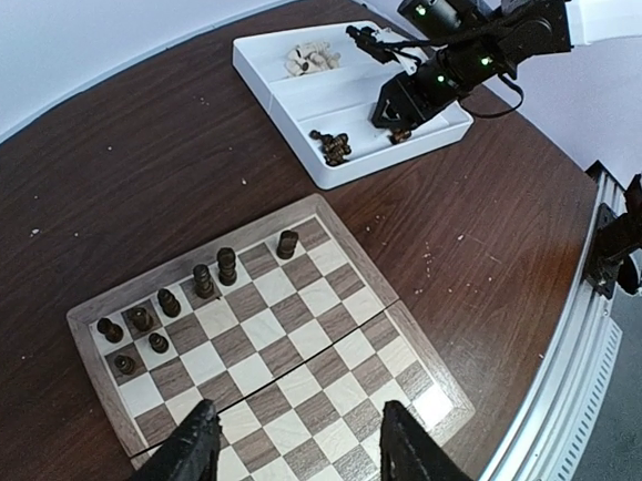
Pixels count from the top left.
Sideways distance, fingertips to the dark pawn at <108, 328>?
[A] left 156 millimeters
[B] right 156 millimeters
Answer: [A]
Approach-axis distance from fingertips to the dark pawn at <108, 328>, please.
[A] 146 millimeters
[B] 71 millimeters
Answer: [A]
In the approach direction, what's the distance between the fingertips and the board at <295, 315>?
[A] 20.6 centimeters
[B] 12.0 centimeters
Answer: [A]
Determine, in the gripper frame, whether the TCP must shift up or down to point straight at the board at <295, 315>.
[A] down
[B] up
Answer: [A]
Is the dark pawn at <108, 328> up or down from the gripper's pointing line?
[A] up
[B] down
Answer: [B]
